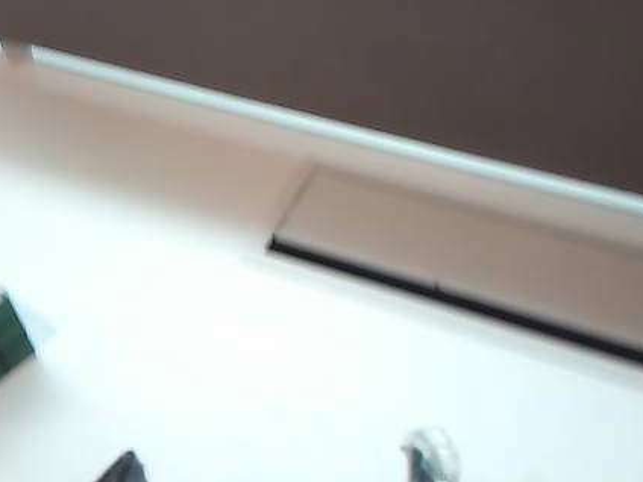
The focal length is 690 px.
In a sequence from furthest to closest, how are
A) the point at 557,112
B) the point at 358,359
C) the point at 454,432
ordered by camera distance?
the point at 557,112 > the point at 358,359 > the point at 454,432

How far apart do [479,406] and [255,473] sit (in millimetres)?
130

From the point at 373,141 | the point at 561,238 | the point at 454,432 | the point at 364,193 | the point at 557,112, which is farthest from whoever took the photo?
the point at 373,141

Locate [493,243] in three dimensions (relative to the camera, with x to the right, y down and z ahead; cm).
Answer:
(12.1, 0.2, 48.1)

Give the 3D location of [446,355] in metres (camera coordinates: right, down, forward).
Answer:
(0.076, 0.069, 0.422)

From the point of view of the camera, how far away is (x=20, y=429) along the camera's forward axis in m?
0.40

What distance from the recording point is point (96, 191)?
52.3 cm

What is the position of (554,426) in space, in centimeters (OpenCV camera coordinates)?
(13.0, 10.3, 39.1)

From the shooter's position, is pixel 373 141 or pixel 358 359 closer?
pixel 358 359

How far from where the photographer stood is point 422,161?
0.54 m

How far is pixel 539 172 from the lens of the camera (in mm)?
495

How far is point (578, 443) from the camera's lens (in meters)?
0.38

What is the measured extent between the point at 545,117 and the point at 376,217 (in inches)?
5.35

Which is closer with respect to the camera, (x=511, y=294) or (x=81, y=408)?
(x=81, y=408)

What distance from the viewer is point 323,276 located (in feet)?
1.52

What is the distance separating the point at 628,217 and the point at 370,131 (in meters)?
0.20

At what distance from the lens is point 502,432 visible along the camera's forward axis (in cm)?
38.9

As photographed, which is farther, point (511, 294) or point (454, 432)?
point (511, 294)

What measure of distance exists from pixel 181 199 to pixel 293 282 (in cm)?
11.7

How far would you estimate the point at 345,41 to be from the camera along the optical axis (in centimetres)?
47.5

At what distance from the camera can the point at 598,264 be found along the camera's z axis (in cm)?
46.7

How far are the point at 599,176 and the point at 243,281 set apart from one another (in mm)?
258

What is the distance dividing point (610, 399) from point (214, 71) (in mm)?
369
